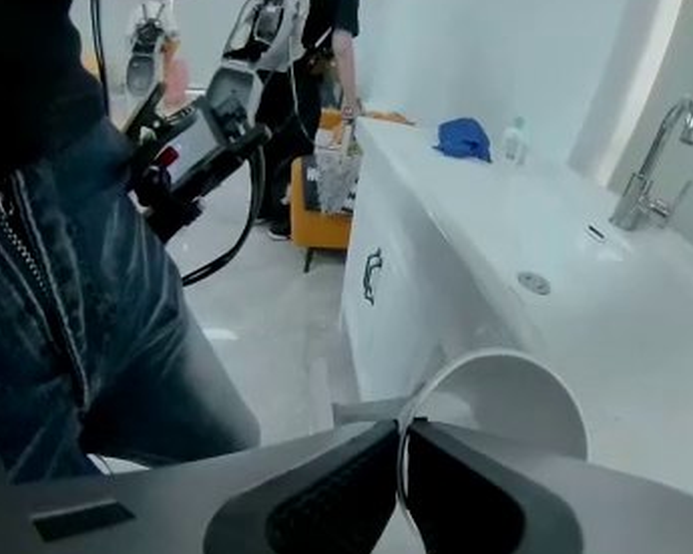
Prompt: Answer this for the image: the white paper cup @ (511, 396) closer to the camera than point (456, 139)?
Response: yes

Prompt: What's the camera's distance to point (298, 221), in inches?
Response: ~51.2 in

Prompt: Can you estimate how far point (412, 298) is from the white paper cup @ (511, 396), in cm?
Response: ~32.3 cm

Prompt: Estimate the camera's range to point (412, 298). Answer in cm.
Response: ~43.5 cm

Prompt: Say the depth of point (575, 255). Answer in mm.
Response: ~415 mm

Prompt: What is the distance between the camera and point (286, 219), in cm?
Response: ~165.4 cm

